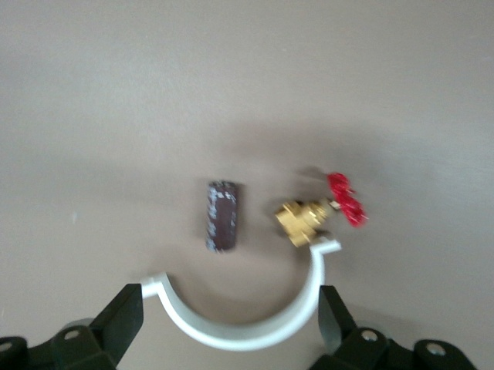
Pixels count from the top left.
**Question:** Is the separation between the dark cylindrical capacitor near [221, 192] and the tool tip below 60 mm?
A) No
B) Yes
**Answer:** A

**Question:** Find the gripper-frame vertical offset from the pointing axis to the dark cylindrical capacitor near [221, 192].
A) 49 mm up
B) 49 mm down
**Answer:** A

